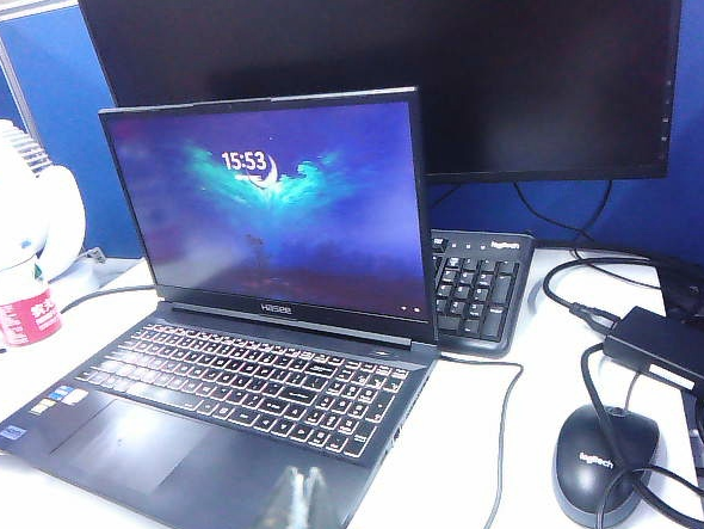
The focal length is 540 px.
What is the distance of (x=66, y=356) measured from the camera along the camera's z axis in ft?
2.012

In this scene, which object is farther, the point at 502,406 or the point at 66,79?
the point at 66,79

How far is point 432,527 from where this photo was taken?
1.189ft

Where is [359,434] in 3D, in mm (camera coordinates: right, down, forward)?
(6, 134, 428)

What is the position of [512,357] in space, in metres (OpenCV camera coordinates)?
(0.150, 0.087, 0.509)

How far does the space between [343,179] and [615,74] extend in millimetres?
246

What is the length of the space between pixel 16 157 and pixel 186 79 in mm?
308

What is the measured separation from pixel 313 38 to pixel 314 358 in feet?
1.041

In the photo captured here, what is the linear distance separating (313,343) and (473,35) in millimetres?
325

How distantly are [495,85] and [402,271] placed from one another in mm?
192

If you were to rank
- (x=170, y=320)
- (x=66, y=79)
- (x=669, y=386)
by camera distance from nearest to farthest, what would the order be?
(x=669, y=386) → (x=170, y=320) → (x=66, y=79)

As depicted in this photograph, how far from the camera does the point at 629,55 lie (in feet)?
1.476

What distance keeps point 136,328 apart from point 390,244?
0.336 meters

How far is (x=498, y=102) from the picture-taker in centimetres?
50.8

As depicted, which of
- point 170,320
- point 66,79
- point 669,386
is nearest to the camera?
point 669,386

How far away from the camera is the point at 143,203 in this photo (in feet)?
1.982

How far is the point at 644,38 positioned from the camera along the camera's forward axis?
1.445ft

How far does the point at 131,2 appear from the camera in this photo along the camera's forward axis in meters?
0.610

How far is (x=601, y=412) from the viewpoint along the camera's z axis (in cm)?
38.4

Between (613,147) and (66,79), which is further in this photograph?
(66,79)

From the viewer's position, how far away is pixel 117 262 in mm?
1059

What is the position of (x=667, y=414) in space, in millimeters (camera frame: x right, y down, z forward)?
(243, 116, 420)
